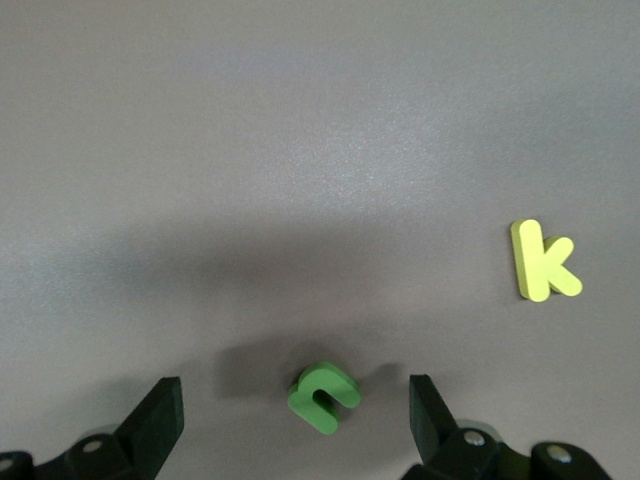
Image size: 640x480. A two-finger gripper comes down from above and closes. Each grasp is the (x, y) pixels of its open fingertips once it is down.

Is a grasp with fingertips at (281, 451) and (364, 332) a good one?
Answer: Yes

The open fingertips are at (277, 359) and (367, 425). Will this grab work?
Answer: Yes

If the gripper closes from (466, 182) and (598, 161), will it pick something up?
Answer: No

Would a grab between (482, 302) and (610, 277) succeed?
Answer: Yes

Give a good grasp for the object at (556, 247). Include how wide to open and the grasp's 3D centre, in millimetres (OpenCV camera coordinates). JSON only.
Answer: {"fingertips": [[488, 267], [590, 246]], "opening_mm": 43, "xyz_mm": [90, 6, 158]}

